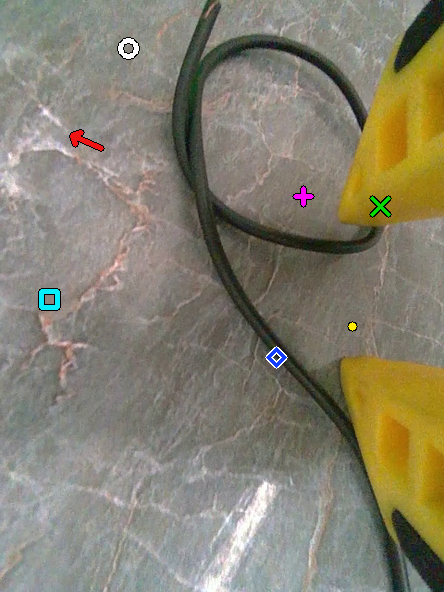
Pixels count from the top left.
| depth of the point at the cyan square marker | 66 mm. |
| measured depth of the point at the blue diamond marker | 82 mm. |
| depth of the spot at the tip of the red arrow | 74 mm. |
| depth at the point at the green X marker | 76 mm. |
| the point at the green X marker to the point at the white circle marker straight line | 68 mm. |
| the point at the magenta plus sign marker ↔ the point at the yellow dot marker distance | 36 mm. |
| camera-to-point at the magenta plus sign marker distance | 95 mm. |
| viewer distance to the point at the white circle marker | 83 mm. |
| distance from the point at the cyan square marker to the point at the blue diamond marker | 49 mm. |
